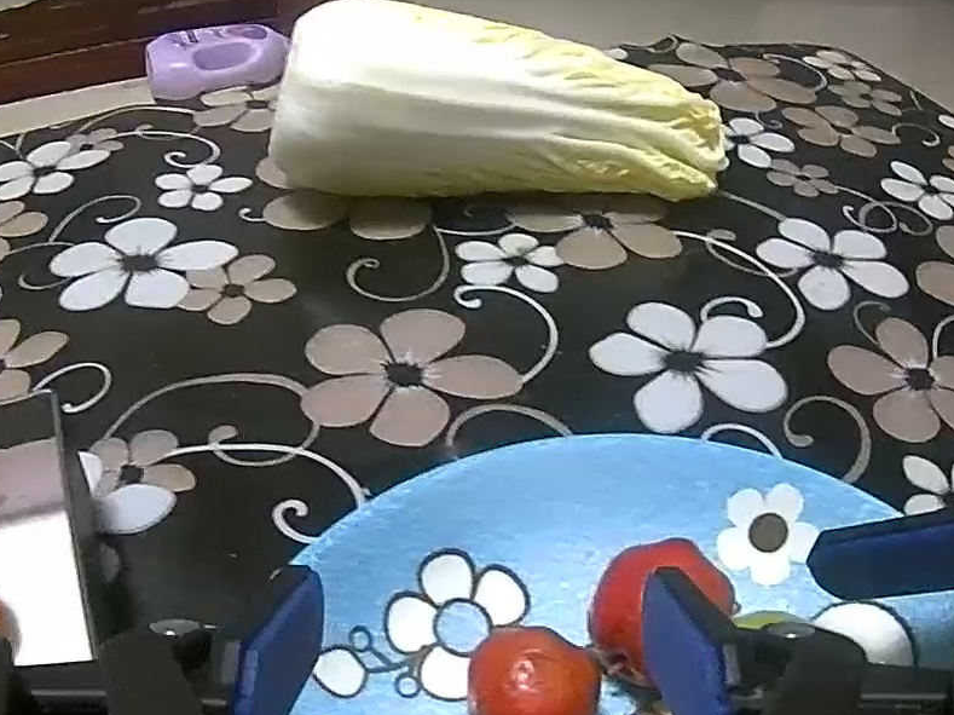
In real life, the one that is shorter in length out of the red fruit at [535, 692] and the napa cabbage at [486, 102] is the red fruit.
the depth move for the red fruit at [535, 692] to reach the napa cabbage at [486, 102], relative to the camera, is farther
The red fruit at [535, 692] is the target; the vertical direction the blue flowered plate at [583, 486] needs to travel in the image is down.
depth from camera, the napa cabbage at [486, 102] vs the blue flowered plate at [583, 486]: farther
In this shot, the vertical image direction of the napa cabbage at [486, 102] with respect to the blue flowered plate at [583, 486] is up.
